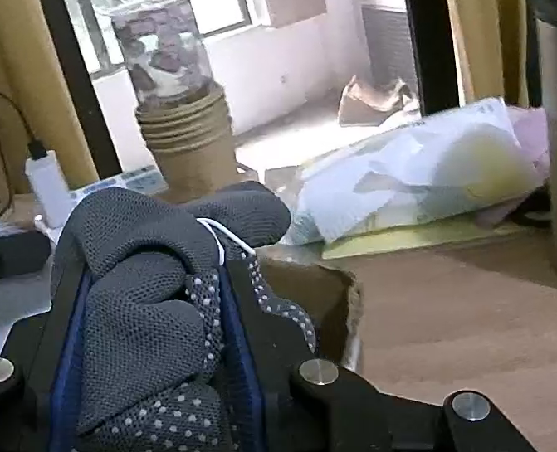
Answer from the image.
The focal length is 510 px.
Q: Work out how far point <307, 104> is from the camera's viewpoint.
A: That's 2.65 meters.
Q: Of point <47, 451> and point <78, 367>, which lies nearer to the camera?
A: point <47, 451>
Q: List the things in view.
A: Dark grey fabric, black gripper, stacked cups, plastic packaging, wooden surface, white cable connector
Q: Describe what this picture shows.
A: A black gripper is at a bundle of dark grey fabric with white dots above a wooden surface, with a stack of cups and crumpled plastic packaging behind it.
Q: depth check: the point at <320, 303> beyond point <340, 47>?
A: no
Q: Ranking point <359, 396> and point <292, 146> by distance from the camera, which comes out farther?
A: That would be point <292, 146>.
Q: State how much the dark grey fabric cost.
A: Can't tell from the photo.
